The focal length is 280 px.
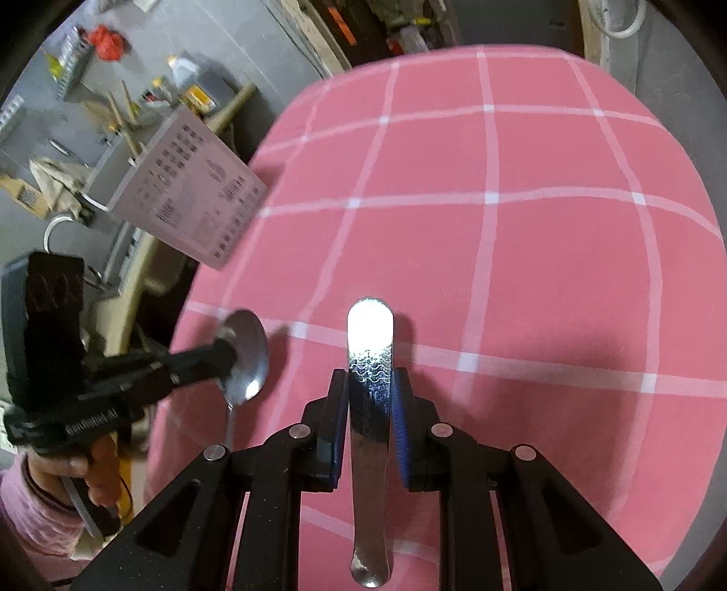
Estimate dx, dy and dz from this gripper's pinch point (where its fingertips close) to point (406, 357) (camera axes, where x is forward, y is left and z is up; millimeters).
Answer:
(16, -21, 10)

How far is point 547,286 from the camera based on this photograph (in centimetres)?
12.2

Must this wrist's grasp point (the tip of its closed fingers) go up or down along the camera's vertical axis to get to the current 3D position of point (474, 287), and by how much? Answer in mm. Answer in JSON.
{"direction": "up", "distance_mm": 47}

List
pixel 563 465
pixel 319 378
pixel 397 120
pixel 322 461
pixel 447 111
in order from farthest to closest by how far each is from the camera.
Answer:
1. pixel 397 120
2. pixel 447 111
3. pixel 319 378
4. pixel 563 465
5. pixel 322 461

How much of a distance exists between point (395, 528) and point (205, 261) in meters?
0.269

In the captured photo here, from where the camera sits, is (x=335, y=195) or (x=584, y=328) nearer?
(x=584, y=328)

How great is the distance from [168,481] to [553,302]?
34.8cm

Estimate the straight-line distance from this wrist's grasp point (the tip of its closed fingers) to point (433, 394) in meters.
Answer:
0.034

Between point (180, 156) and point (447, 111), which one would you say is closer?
point (180, 156)

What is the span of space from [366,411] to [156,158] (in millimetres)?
243

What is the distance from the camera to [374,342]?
0.118m

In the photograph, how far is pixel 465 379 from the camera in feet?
0.422

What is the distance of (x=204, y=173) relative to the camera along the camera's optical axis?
202 millimetres

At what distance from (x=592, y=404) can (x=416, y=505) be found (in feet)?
0.327

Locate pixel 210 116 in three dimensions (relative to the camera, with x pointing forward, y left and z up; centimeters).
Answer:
(57.3, 44.4, 54.8)

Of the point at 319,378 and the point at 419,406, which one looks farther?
the point at 319,378

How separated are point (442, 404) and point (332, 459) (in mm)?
74

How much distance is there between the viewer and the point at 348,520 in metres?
0.122

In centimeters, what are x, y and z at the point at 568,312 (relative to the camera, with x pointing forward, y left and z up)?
(11.3, -10.1, -0.3)

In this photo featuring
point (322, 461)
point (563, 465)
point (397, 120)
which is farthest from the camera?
point (397, 120)

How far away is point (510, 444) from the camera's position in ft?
0.354

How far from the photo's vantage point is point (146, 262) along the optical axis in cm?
38.8

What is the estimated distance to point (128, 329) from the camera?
35.2 centimetres

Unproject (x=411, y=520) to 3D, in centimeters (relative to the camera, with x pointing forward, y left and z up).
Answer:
(11.1, -2.4, -10.9)

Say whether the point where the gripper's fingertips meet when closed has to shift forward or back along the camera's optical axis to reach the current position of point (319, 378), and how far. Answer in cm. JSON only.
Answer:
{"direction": "forward", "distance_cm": 3.3}

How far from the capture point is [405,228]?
0.177m

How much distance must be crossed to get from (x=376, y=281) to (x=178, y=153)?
0.661 ft
